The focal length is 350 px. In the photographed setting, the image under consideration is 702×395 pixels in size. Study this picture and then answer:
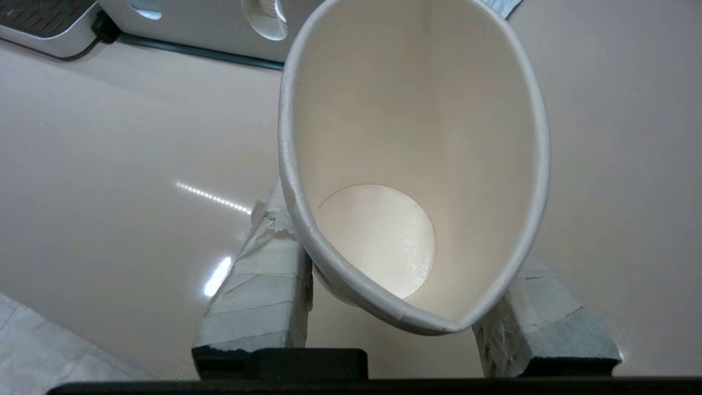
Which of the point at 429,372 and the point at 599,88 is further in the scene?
the point at 599,88

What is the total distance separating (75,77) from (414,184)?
43.2cm

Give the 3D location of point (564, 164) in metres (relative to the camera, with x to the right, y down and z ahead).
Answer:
(0.176, -0.028, 0.295)

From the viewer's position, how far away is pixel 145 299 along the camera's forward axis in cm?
27.8

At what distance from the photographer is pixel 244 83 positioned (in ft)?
1.204

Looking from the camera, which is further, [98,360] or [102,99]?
[102,99]

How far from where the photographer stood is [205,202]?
0.311 meters

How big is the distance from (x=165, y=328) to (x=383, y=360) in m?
0.165

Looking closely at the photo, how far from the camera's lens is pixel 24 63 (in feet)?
1.362

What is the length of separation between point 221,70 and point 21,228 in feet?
0.773

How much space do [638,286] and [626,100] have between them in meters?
0.170

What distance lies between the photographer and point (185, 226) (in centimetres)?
30.3

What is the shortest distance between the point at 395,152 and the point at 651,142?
0.898 feet

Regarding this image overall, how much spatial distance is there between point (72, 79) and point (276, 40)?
0.808 ft

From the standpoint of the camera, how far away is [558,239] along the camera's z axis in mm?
269

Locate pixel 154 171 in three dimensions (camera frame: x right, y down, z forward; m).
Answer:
(-0.185, -0.024, 0.330)

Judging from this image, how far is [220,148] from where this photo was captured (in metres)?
0.334

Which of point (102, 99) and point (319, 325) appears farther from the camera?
point (102, 99)

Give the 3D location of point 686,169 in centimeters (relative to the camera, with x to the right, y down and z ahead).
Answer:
(26.7, -2.2, 28.3)

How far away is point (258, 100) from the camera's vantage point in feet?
1.167

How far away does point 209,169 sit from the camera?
1.068 feet
